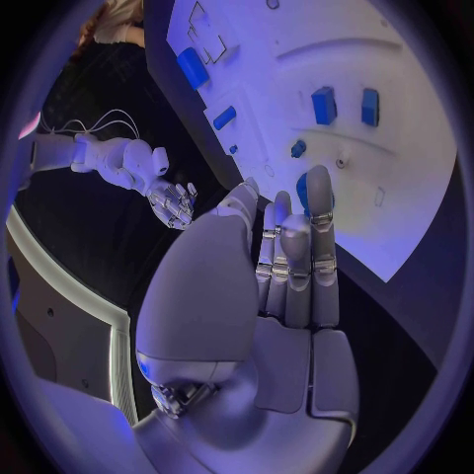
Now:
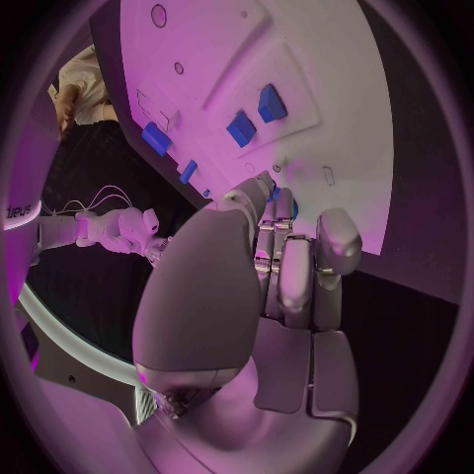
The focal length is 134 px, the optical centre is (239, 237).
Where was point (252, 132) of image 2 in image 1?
[333, 116]
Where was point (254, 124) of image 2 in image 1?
[337, 110]
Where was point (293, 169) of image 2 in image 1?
[350, 172]
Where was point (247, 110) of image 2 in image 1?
[337, 92]
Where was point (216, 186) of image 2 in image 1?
[250, 147]
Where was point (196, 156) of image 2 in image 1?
[238, 105]
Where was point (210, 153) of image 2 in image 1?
[258, 109]
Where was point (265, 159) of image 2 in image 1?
[325, 147]
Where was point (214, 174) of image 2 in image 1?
[253, 133]
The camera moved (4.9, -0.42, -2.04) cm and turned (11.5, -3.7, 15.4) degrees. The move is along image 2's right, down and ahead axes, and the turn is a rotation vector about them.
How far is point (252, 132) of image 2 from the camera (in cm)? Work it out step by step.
In image 1: (333, 116)
Lens distortion: too large to triangulate
Estimated depth ≈ 10.9 cm
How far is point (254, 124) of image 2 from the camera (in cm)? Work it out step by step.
In image 1: (337, 110)
Lens distortion: too large to triangulate
Estimated depth ≈ 10.7 cm
